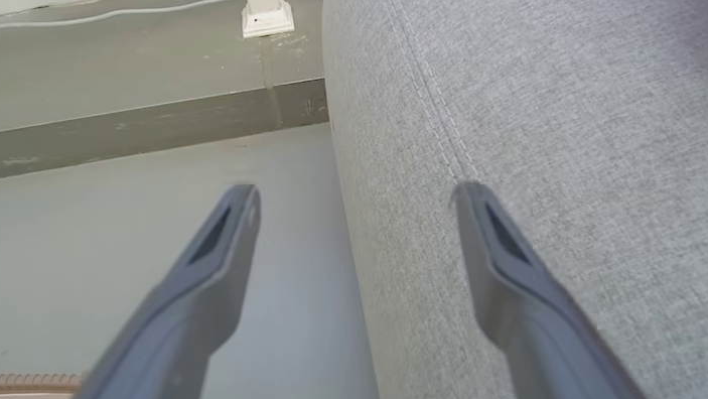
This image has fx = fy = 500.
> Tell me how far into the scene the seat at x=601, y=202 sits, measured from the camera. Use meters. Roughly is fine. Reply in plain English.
From where the picture was taken, the seat at x=601, y=202 is about 0.15m away.
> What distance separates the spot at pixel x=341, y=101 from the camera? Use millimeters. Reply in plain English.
In this image, the depth of the spot at pixel x=341, y=101 is roughly 301mm.
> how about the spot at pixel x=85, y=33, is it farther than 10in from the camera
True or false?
True.
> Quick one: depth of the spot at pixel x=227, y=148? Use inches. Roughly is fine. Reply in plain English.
The range from the camera to the spot at pixel x=227, y=148 is 25in.
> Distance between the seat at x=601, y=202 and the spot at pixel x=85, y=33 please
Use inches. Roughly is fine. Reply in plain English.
The spot at pixel x=85, y=33 lies at a distance from the seat at x=601, y=202 of about 31in.
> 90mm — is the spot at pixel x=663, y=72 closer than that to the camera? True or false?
False.
